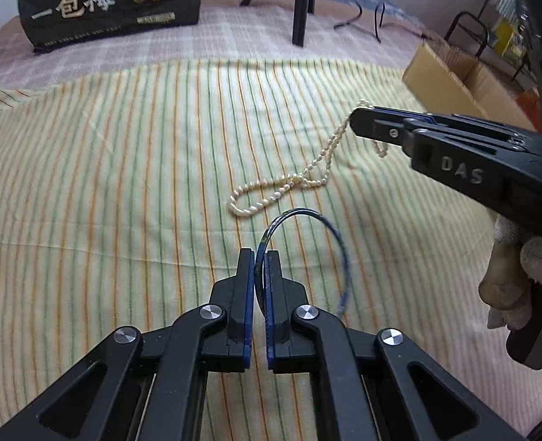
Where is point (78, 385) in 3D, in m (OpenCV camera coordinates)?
(-0.046, 0.043, 0.046)

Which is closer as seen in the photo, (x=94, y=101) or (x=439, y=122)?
(x=439, y=122)

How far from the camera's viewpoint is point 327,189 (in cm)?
18.8

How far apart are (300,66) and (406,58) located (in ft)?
0.745

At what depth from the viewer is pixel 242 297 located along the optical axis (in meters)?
0.090

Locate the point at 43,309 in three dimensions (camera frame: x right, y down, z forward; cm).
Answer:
(-12.7, 5.6, 11.1)

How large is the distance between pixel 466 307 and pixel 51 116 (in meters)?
0.370

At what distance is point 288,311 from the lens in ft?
0.282

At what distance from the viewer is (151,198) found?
0.157 m

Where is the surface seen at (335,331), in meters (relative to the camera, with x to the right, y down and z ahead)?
(0.019, 0.032, 0.073)

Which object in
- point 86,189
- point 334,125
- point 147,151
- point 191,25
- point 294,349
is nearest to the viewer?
point 294,349

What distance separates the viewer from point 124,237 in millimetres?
142

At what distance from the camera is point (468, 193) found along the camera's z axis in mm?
79

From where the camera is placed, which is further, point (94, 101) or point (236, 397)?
point (94, 101)

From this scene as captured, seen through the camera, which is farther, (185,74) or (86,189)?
(185,74)

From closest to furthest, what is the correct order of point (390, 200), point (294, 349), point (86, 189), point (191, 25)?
point (294, 349) < point (86, 189) < point (390, 200) < point (191, 25)

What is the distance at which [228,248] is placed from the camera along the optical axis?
0.513 feet

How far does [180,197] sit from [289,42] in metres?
0.249

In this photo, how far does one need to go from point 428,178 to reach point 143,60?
0.294 m

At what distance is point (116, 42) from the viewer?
22.5 cm

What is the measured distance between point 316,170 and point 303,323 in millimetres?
136

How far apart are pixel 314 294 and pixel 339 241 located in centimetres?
3.9

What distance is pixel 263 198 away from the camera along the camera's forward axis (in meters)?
0.175
